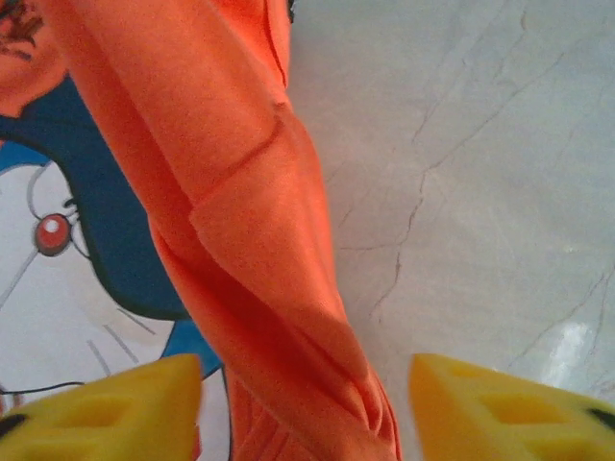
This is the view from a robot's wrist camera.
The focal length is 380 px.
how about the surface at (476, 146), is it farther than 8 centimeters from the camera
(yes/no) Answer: Yes
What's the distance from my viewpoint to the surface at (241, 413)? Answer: 14.9 centimeters
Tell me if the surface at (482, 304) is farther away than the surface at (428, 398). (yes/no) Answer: Yes
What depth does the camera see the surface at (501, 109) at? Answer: 17.4 centimeters
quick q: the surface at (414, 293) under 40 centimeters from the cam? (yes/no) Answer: Yes
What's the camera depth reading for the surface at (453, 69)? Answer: 18.1 centimeters
